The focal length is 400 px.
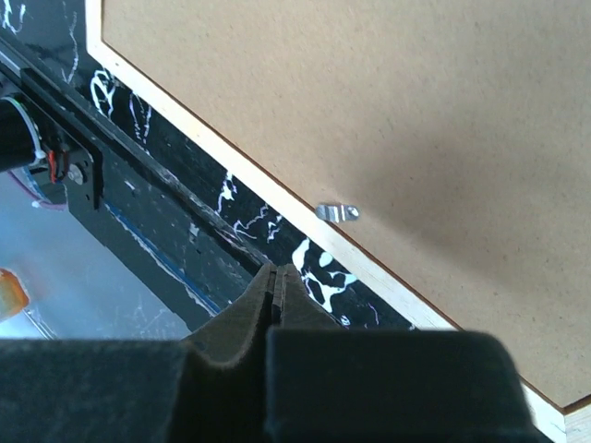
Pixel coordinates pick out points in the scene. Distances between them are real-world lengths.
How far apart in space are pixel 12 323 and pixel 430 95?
939 millimetres

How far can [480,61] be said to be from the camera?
137 mm

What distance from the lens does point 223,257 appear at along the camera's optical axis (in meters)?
0.30

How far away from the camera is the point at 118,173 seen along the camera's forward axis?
343mm

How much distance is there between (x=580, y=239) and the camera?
0.14m

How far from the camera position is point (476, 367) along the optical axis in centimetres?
3.2

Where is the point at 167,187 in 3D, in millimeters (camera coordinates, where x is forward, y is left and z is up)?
(308, 98, 26)

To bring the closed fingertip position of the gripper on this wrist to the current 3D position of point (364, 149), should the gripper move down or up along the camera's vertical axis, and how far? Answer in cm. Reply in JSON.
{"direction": "up", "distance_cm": 5.1}

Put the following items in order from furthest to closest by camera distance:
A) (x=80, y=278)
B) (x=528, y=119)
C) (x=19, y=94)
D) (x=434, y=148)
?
(x=80, y=278), (x=19, y=94), (x=434, y=148), (x=528, y=119)

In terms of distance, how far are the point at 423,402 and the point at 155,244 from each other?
0.35 m

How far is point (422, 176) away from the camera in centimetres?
16.6

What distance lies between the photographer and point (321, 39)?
0.552 ft

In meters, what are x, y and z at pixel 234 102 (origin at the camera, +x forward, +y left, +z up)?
(0.207, 0.032, 0.061)

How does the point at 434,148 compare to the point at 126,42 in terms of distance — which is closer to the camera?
the point at 434,148

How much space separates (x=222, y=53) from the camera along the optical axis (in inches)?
7.85

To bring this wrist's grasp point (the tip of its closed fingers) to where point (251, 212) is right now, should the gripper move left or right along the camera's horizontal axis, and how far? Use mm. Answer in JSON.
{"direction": "left", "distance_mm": 21}

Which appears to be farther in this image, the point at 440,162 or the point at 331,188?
the point at 331,188

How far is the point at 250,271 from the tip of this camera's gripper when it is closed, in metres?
0.14

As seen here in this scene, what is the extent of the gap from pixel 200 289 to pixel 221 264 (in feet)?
0.15

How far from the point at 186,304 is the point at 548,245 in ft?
0.94

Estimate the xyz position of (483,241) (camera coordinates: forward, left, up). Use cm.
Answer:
(16.2, -7.7, -0.8)

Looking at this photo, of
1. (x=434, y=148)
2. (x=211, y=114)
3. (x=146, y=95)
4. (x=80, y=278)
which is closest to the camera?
(x=434, y=148)

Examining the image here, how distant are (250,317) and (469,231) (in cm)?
11.1

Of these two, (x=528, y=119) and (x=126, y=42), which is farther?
(x=126, y=42)

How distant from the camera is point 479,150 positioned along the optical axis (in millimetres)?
149

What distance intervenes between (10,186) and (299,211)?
492 mm

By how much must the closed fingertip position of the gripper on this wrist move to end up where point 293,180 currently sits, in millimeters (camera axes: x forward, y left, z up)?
(55, -6, 40)
